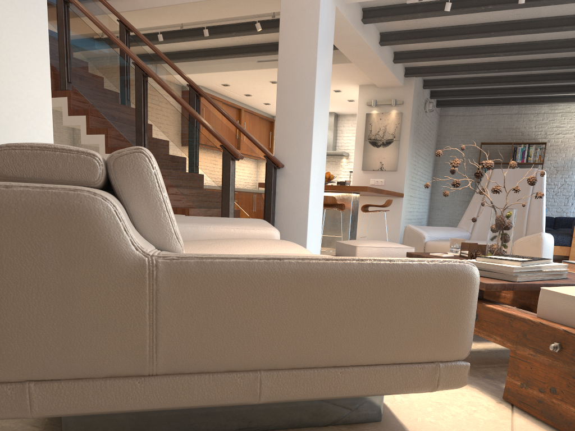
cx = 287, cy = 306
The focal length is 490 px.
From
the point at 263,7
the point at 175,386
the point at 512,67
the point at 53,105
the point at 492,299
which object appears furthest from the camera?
the point at 512,67

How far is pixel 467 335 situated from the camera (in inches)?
47.3

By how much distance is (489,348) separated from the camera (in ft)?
7.73

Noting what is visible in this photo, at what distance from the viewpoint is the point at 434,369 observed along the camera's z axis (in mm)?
1190

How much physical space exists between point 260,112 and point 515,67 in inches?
236

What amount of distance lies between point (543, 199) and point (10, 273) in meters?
3.81

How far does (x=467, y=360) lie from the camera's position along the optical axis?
215 centimetres

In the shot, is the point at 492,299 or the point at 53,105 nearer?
the point at 492,299

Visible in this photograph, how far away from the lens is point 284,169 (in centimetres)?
534

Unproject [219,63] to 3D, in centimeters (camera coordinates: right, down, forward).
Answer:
(-119, -422, 850)

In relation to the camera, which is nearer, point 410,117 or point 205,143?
point 205,143

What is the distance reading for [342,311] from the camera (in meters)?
1.09

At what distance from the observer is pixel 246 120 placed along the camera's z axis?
1135 cm

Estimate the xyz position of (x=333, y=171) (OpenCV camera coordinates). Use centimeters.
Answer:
(114, -337, 1218)

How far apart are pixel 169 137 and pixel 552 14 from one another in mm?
4900

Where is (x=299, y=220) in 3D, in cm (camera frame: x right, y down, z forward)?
(13, -95, 537)

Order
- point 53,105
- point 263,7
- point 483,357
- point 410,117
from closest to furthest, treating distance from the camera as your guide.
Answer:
point 483,357 → point 53,105 → point 263,7 → point 410,117

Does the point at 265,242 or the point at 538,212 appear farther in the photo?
the point at 538,212

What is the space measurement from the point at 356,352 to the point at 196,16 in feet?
20.9

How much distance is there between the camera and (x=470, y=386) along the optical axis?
5.97 ft

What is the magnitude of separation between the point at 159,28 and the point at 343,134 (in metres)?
5.76

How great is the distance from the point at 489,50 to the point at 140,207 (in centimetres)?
770

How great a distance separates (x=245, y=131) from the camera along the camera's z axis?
17.6ft
